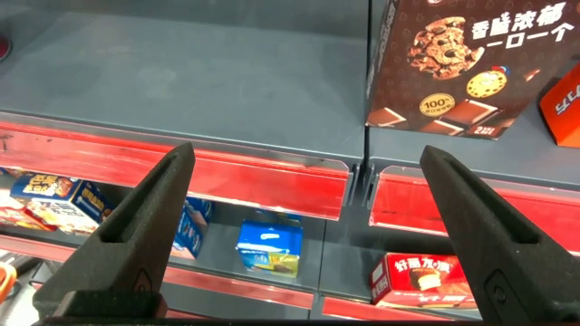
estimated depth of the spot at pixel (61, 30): 289 millimeters
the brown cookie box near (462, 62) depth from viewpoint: 161 millimeters
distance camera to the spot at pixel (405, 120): 201 millimeters
